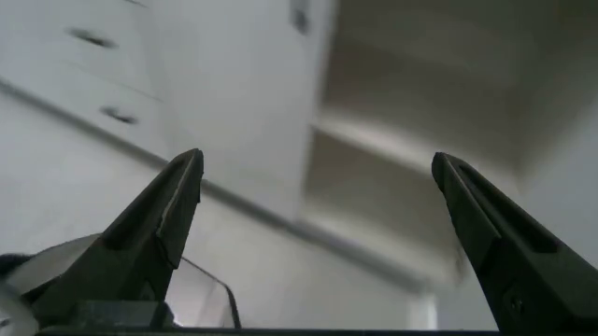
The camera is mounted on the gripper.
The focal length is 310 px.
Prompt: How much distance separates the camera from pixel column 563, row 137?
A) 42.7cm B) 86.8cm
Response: A)

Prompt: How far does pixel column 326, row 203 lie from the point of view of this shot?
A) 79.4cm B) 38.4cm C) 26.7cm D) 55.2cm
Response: A)

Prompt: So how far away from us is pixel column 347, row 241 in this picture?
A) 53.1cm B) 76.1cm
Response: B)

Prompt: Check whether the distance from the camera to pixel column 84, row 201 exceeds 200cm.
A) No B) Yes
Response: A)

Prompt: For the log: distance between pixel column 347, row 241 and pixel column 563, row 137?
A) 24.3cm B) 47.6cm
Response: B)

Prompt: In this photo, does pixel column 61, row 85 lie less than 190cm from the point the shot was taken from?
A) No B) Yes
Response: B)

